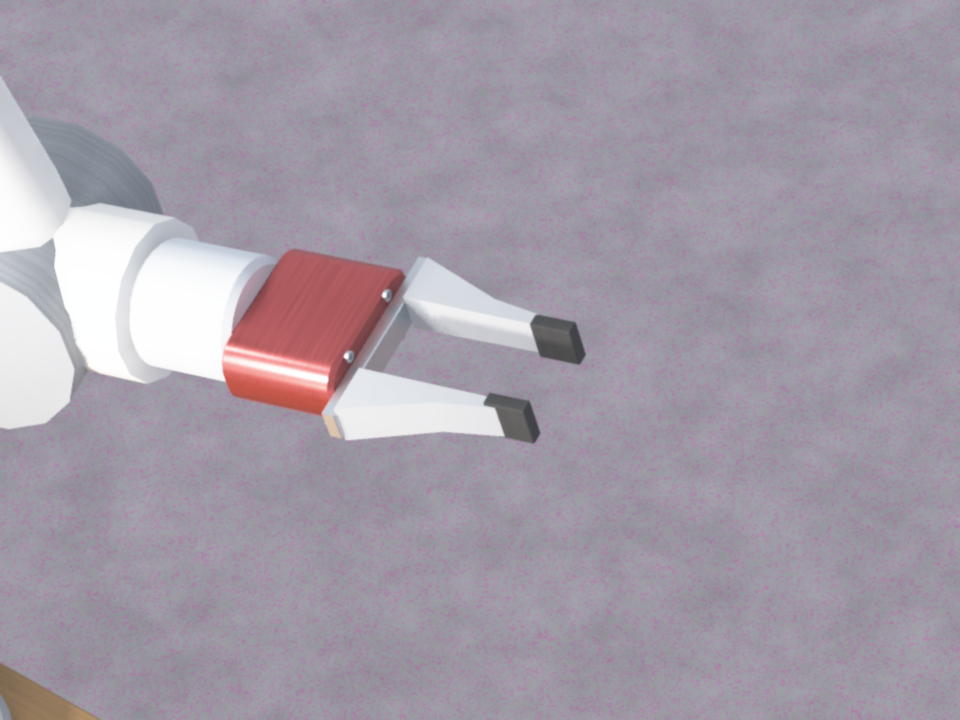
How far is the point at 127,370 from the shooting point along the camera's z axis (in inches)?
65.60

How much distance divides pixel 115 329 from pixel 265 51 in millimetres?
2172

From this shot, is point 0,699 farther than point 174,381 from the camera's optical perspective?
No

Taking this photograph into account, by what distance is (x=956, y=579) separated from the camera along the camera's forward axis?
10.782 feet

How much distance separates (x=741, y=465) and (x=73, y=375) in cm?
176.4

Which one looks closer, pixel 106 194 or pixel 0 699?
pixel 106 194

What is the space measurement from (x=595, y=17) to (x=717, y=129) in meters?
0.20

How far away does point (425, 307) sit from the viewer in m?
1.63

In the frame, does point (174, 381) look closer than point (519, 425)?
No

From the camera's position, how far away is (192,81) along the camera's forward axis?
12.391ft

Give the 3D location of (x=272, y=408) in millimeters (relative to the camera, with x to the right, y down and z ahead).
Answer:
(-176, 41, 3454)

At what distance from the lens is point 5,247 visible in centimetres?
165.5

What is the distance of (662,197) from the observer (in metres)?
3.64

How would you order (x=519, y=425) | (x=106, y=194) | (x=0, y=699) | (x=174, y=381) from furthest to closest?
1. (x=174, y=381)
2. (x=0, y=699)
3. (x=106, y=194)
4. (x=519, y=425)

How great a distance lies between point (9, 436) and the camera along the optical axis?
11.278ft

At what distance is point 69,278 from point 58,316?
0.02 m

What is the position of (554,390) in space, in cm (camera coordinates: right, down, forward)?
(6.3, 2.6, 346.1)

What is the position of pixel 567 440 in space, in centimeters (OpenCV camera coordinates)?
(7.4, 6.8, 341.6)

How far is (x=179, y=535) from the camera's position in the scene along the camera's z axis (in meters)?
3.35

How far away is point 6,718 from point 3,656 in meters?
1.35

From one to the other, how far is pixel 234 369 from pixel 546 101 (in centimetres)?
213.2

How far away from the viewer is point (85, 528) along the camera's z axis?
335.6 cm

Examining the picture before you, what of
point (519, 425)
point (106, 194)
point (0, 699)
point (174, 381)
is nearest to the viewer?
point (519, 425)
